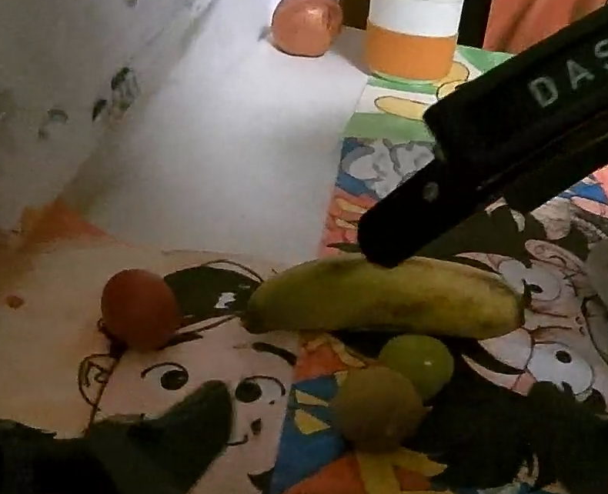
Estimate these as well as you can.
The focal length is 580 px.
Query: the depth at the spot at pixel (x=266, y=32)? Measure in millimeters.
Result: 537 millimeters
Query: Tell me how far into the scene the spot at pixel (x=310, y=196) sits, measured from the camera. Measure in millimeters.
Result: 311 millimeters
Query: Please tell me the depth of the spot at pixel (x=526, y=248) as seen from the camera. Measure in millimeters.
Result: 284 millimeters
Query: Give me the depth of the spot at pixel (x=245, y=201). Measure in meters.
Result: 0.303 meters
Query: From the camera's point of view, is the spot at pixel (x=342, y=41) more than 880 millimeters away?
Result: No
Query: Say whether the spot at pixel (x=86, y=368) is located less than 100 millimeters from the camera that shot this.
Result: No
